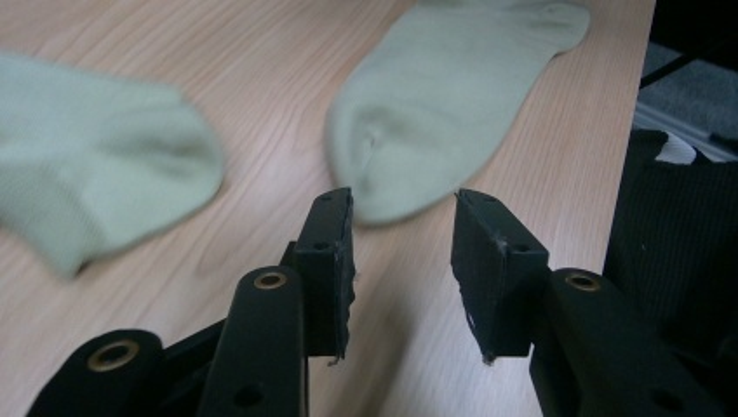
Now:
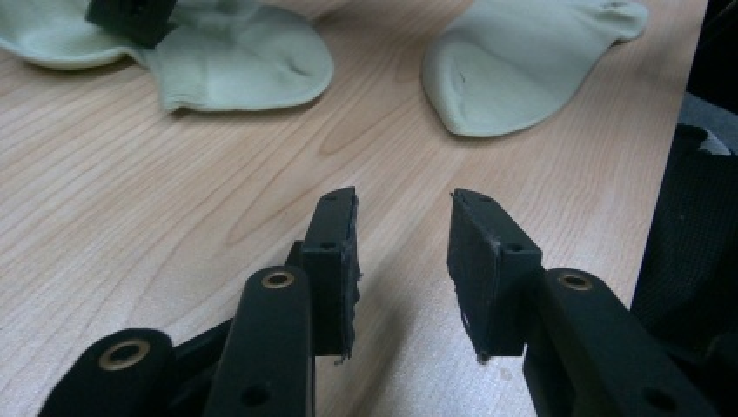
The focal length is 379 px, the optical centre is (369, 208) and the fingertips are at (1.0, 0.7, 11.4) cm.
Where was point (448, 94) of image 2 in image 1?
[350, 170]
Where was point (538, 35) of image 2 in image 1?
[464, 62]
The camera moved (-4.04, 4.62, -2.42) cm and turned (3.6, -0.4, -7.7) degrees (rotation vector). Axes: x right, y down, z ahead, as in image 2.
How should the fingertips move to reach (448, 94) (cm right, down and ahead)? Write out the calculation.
Same point in image 1: (350, 170)
Lens distortion: small
Without the rotation = (350, 170) rotated by (-3.6, 0.4, 7.7) degrees = (356, 192)
Parallax in y = 192 − 94 = 98 px
Pixels from centre = 192 − 208 = -16 px
Depth = (focal length × move down − pixels from centre × move ahead) ÷ parallax = (379 × 4.62 − (-16) × (-2.42)) ÷ 98 = (1750.98 − 38.72) ÷ 98 = 1712.26 ÷ 98 = 17.5 cm
Right of the camera = (x − centre x) × depth ÷ focal length = (448 − 369) × 17.5 ÷ 379 = 3.6 cm
Down from the camera = (y − centre y) × depth ÷ focal length = (94 − 208) × 17.5 ÷ 379 = -5.3 cm
From the fingertips = (right, down, depth) − fingertips = (3.6, -5.3, 17.5) − (1.0, 0.7, 11.4) = (2.6, -6.0, 6.1) cm
Between the fingers? no
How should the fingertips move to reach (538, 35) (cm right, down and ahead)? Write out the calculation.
Same point in image 1: (464, 62)
Lens distortion: small
Without the rotation = (464, 62) rotated by (-3.6, 0.4, 7.7) degrees = (482, 102)
Parallax in y = 102 − 35 = 67 px
Pixels from centre = 102 − 208 = -106 px
Depth = (focal length × move down − pixels from centre × move ahead) ÷ parallax = (379 × 4.62 − (-106) × (-2.42)) ÷ 67 = (1750.98 − 256.52) ÷ 67 = 1494.46 ÷ 67 = 22.3 cm
Right of the camera ≈ 10.0 cm
Down from the camera ≈ -10.3 cm
From the fingertips = (right, down, depth) − fingertips = (10.0, -10.3, 22.3) − (1.0, 0.7, 11.4) = (9.0, -11.0, 10.9) cm
Between the fingers? no
